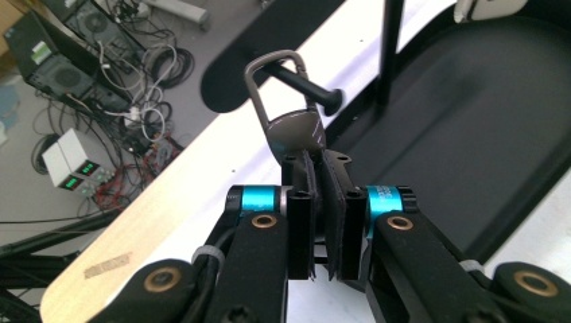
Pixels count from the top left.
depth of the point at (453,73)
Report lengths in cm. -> approx. 27.2 cm
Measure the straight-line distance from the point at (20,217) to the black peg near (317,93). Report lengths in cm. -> approx. 174.9 cm
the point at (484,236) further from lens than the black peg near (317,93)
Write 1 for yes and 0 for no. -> 1
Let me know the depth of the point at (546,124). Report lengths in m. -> approx. 0.235 m
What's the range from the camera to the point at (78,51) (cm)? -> approx. 122.1 cm
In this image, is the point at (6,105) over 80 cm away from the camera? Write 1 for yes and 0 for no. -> 1
